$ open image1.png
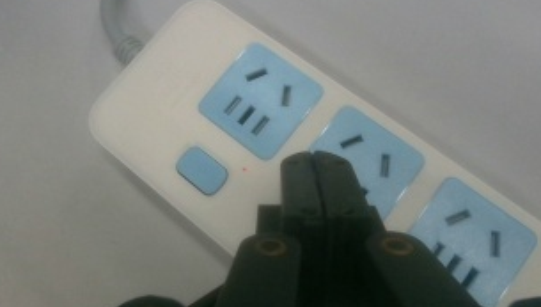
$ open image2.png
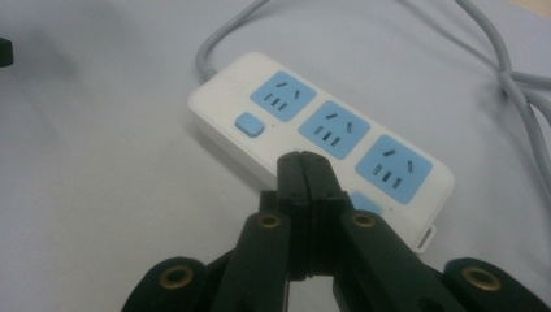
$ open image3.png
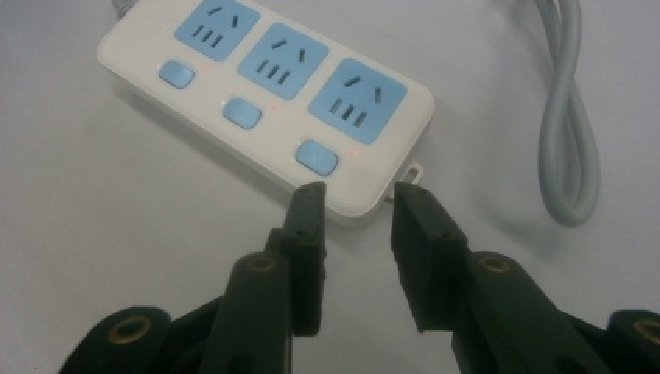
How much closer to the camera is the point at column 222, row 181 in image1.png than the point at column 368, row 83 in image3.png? 0.023 metres
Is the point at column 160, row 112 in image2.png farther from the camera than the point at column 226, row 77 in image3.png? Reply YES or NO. YES
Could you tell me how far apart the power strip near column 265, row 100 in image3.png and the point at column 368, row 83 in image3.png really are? about 0.048 metres
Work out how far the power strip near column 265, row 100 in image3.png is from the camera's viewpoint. about 0.157 metres
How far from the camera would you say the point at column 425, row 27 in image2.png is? about 0.269 metres
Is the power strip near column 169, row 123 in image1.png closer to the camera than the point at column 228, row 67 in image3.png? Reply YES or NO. YES
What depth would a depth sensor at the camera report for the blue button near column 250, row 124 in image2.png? about 0.178 metres
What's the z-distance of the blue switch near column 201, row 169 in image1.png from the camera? about 0.135 metres
